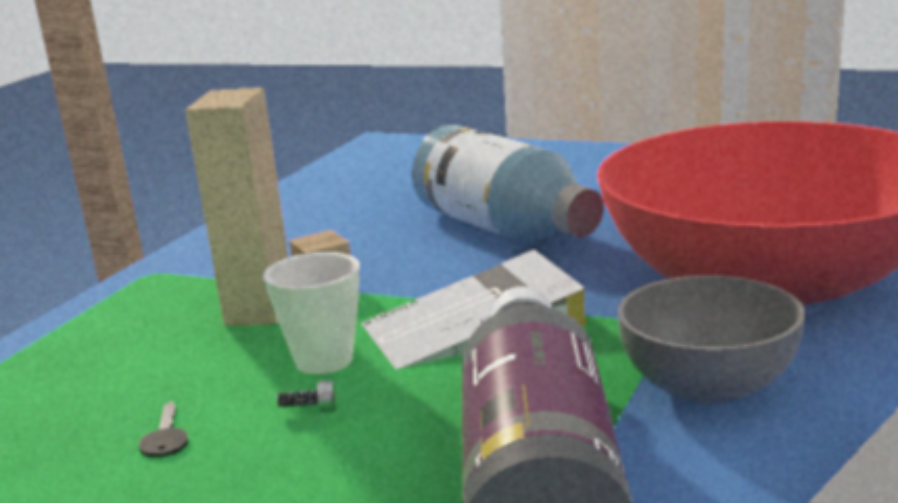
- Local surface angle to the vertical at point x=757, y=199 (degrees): 42°
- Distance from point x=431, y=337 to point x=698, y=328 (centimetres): 13.7 cm
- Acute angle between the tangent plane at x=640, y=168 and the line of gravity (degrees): 18°
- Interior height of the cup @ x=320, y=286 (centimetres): 4.9 cm
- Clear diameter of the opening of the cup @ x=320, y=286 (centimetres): 4.3 cm
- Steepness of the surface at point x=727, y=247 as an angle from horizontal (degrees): 72°
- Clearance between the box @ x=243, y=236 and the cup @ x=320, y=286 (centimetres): 3.6 cm
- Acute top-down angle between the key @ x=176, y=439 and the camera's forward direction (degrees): 15°
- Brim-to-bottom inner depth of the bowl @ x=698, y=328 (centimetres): 3.2 cm
